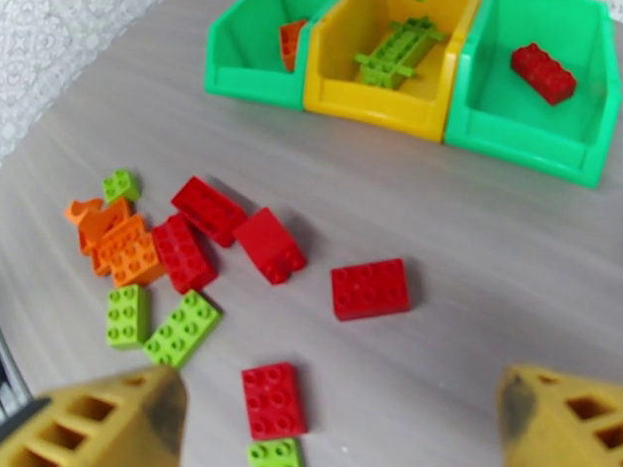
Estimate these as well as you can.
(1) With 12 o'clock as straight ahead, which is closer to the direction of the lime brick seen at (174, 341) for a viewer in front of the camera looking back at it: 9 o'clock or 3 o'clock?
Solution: 3 o'clock
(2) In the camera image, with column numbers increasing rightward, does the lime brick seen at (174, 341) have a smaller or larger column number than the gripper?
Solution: smaller
